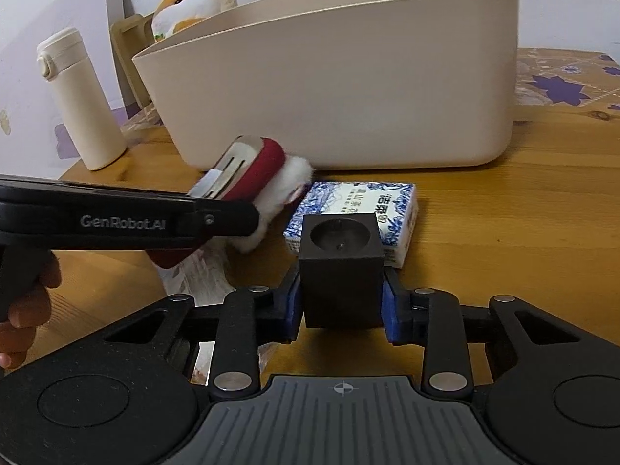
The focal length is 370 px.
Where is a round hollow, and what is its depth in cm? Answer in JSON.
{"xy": [341, 236], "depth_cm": 13.6}
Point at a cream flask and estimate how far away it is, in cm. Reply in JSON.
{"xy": [81, 102], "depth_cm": 34.1}
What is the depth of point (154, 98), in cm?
25.7
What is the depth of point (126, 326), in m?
0.072
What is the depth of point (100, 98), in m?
0.367
